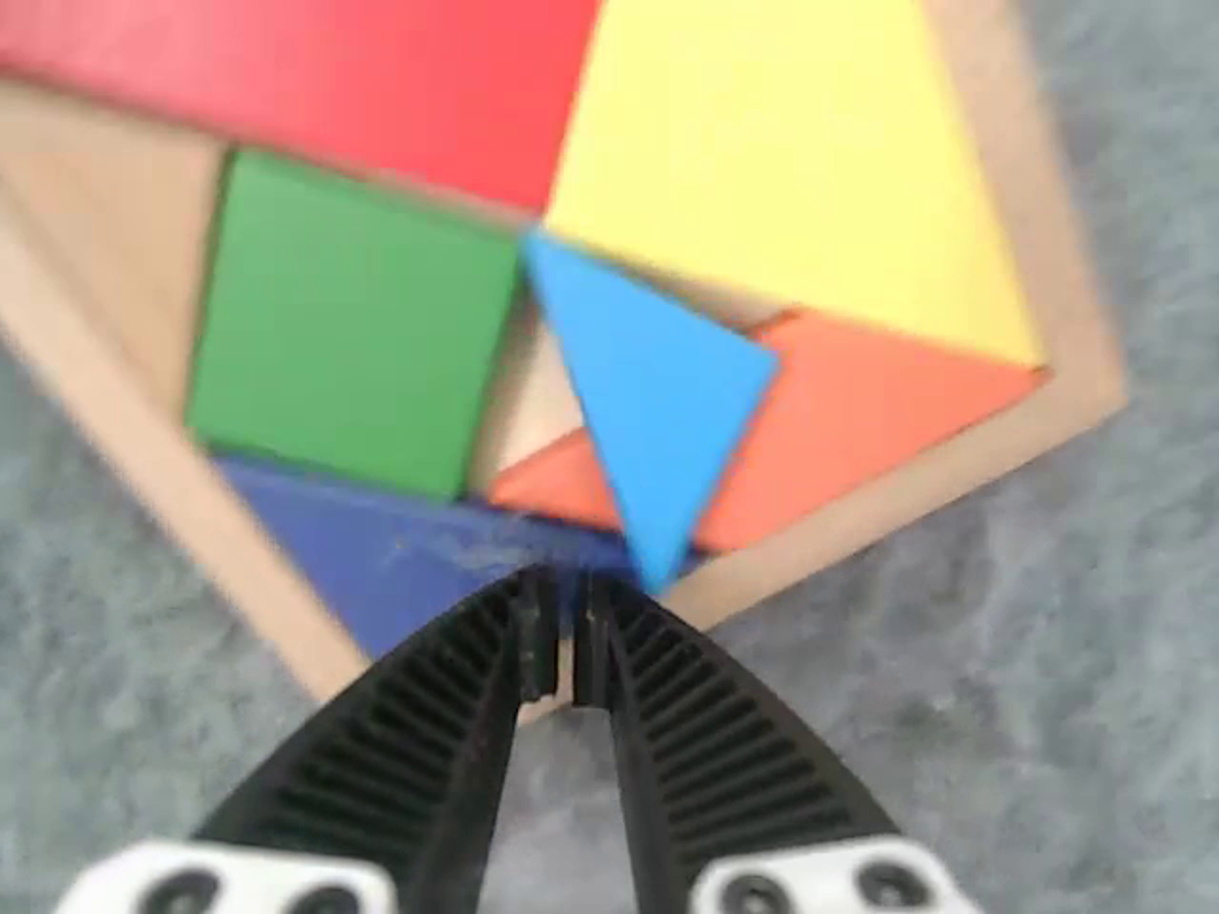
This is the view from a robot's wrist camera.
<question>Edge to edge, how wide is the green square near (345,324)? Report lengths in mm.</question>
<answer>Around 35 millimeters</answer>
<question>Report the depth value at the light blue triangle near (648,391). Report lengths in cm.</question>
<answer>Around 10.8 centimeters</answer>
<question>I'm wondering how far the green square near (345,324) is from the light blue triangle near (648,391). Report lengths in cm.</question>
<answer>Around 3.8 centimeters</answer>
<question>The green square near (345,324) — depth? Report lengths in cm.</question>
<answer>Around 10.5 centimeters</answer>
